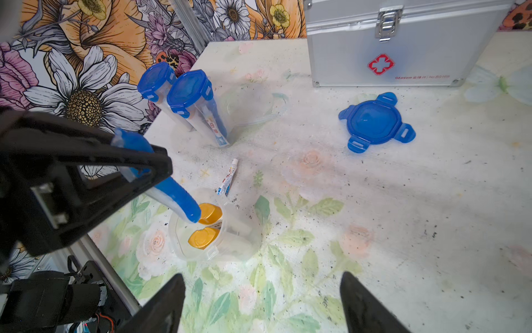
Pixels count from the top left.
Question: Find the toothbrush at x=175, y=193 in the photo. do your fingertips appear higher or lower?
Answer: lower

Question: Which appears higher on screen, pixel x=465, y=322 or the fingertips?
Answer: the fingertips

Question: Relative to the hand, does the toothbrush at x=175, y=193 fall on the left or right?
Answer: left

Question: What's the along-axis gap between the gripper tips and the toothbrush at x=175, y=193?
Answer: 8.2 cm

